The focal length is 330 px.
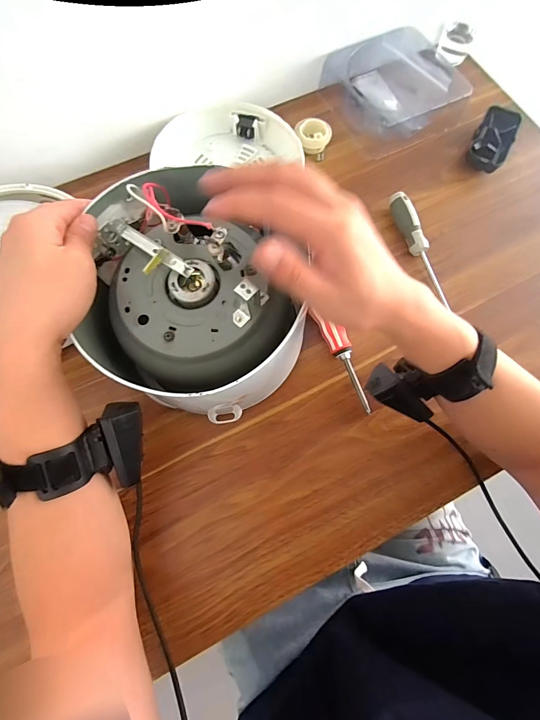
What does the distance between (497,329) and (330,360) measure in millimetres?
232

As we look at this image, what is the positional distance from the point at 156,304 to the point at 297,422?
0.666 ft

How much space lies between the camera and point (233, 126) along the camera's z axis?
0.502 m

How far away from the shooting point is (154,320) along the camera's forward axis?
0.288 metres

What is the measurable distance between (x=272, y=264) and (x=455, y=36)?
0.692 meters

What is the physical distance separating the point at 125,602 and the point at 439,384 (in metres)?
0.331

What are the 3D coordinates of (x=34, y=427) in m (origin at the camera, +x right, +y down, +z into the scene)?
(-0.167, 0.048, 0.237)

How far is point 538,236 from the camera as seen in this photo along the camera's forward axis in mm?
487

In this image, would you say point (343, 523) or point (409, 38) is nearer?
point (343, 523)

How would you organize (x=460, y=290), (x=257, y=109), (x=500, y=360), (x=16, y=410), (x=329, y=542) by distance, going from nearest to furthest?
(x=16, y=410) → (x=500, y=360) → (x=329, y=542) → (x=460, y=290) → (x=257, y=109)

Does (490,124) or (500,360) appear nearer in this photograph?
(500,360)

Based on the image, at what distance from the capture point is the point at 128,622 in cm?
28.4

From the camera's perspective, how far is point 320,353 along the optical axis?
415 millimetres

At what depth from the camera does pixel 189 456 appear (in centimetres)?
37.9

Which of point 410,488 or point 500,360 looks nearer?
point 500,360

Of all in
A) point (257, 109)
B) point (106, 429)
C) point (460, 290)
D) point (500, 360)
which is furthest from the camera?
point (257, 109)

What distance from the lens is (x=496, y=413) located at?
1.034ft

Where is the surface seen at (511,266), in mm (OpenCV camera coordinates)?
(336, -130, 465)

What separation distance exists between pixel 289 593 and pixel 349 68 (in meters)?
0.709

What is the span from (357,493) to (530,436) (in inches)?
6.77

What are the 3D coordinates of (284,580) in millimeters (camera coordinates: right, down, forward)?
(15, 226, 343)

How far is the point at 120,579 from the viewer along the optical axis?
28.9cm

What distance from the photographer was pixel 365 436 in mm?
383
